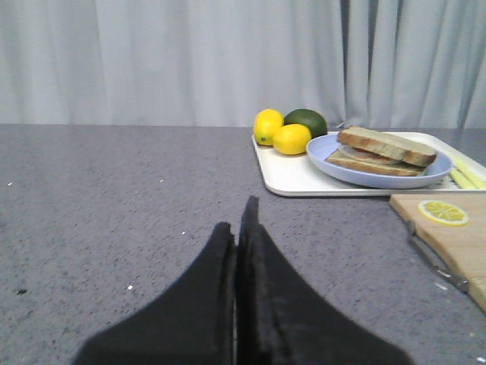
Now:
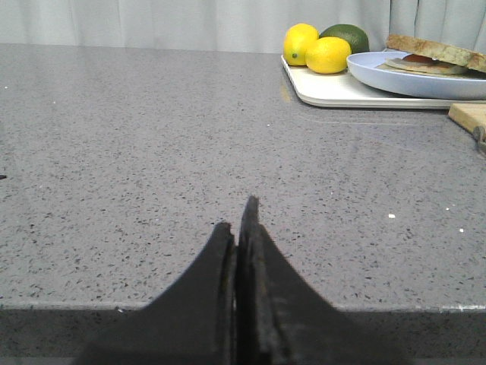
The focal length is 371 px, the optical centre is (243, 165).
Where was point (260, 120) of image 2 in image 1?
[234, 215]
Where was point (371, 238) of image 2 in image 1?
hidden
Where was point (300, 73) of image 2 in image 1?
[268, 155]
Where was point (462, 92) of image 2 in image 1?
[398, 185]
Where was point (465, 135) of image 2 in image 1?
[401, 226]
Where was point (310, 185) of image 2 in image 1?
hidden
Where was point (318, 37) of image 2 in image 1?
[283, 123]
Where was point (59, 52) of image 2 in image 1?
[51, 132]
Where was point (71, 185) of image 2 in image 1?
[80, 300]
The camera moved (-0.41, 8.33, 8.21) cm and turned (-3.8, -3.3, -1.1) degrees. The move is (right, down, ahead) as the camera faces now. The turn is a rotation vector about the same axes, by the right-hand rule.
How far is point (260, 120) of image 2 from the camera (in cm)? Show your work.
In image 1: (234, 215)
Lens distortion: small
With the camera's turn undone = (234, 215) rotated by (3.8, 3.3, 1.1) degrees = (255, 190)
Disparity in y = 190 - 120 = 70 px
Pixels from centre = 190 - 165 = 25 px
Depth = (focal length · move down - pixels from centre · move ahead) / disparity = (371 · 8.33 - 25 · 8.21) / 70 = (3090.43 - 205.25) / 70 = 2885.18 / 70 = 41.2 cm
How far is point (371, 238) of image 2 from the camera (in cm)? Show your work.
In image 1: hidden, so can't triangulate
Depth by eye ≈ 23.7 cm
